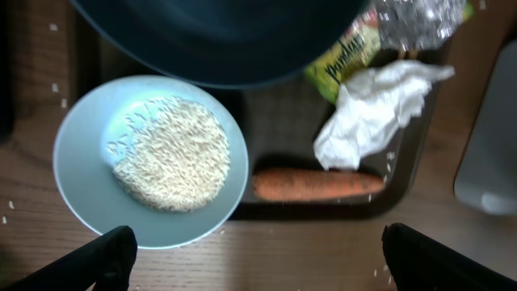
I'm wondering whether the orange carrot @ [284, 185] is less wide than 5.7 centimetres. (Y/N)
Y.
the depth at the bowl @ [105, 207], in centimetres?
18.9 centimetres or so.
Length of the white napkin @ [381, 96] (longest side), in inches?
4.7 inches.
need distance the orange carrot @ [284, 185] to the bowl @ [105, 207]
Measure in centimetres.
It comes to 13.6 centimetres.
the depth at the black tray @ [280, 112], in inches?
It's about 9.0 inches away.
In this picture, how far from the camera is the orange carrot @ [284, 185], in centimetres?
I'd estimate 21.6 centimetres.
